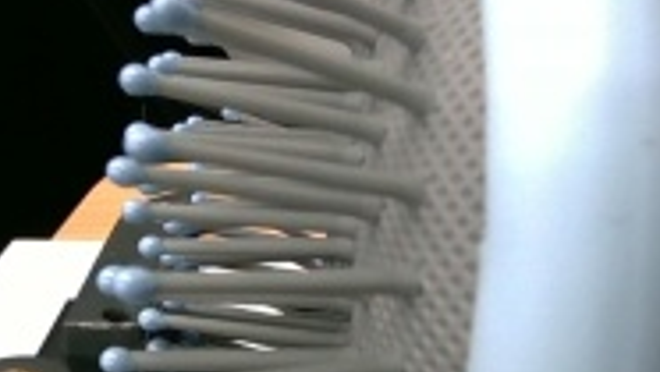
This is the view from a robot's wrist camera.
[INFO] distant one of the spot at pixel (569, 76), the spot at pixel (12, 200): the spot at pixel (12, 200)
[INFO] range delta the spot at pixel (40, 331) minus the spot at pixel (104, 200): -12.3 centimetres
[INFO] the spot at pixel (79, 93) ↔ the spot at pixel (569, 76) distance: 152.6 centimetres
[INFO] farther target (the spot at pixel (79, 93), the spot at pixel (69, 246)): the spot at pixel (79, 93)
